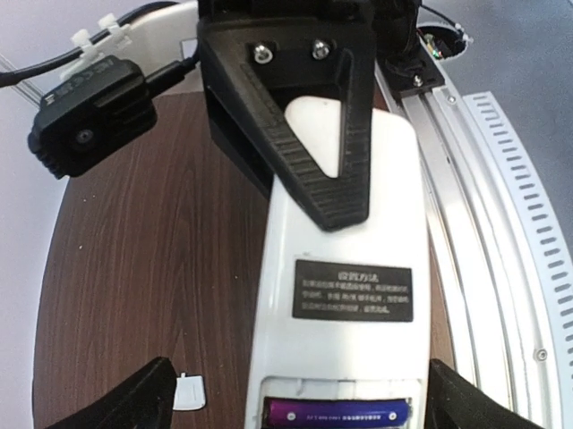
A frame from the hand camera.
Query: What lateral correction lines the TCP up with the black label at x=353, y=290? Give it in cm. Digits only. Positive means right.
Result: +1.5
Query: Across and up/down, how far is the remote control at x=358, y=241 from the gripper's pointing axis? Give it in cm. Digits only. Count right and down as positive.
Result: +1.7, -4.6
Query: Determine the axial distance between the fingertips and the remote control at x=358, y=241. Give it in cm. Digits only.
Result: 1.4
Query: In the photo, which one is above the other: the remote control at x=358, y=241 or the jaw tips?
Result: the remote control at x=358, y=241
